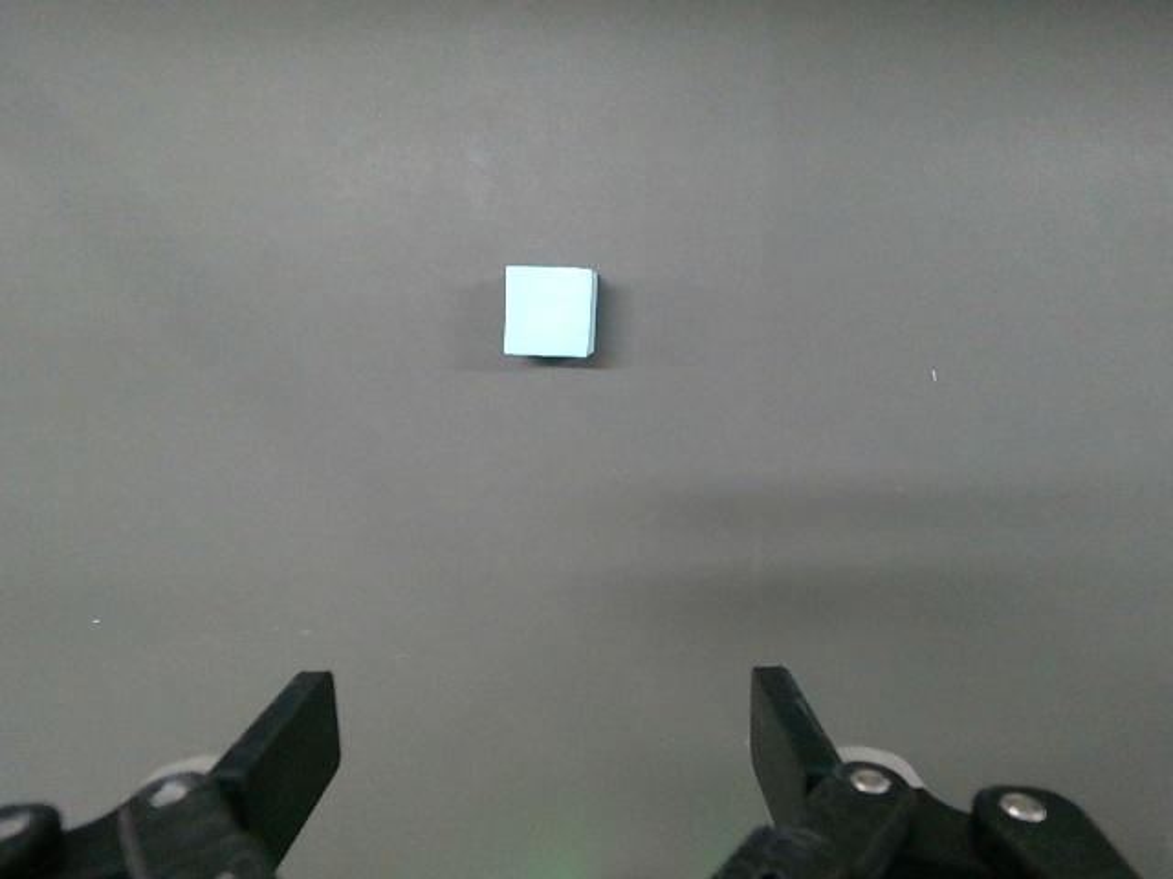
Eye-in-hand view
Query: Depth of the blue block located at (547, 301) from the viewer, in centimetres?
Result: 47.9
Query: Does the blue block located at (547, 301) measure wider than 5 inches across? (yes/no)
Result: no
